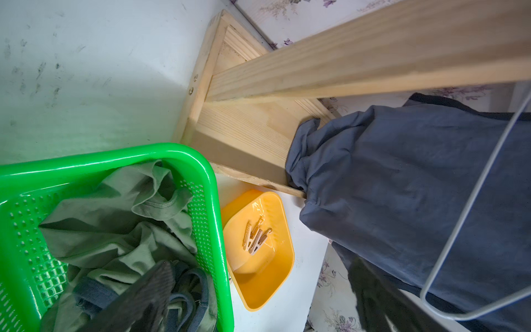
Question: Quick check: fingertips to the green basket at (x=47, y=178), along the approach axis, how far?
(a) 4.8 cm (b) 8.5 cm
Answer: (b)

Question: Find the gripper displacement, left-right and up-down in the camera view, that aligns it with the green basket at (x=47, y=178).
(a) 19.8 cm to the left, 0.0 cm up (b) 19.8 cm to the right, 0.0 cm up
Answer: (a)

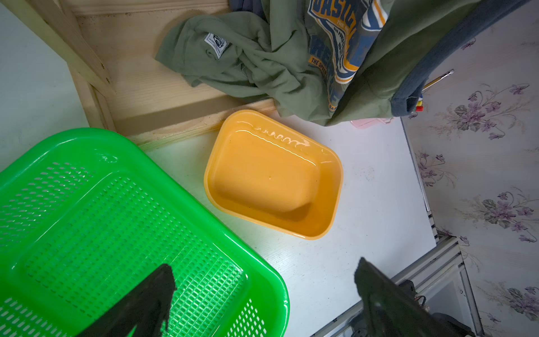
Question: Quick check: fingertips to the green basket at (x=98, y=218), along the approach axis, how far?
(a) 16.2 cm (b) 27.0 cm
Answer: (a)

